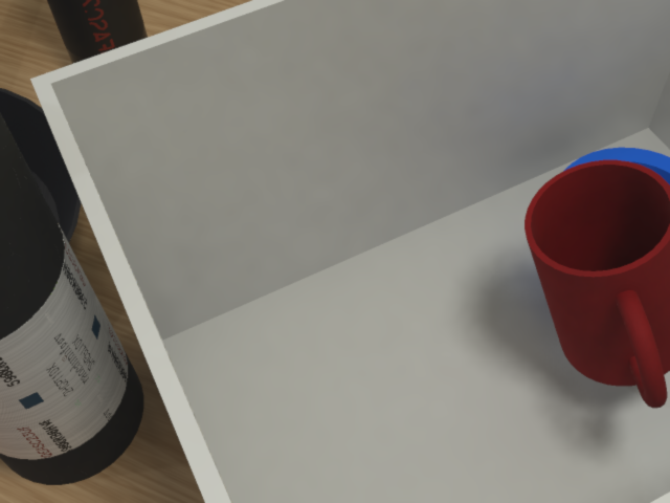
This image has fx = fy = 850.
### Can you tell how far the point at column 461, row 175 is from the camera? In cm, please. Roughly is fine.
54 centimetres

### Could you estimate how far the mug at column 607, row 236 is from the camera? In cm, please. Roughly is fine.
45 centimetres

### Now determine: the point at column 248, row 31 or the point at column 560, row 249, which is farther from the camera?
the point at column 560, row 249

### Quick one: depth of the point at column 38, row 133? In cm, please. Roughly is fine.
59 centimetres

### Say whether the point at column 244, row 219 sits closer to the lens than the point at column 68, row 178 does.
yes

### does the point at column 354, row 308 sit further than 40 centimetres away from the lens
yes

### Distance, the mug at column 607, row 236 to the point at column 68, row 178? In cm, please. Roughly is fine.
34 centimetres

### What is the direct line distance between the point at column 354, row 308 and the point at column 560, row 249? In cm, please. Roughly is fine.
14 centimetres

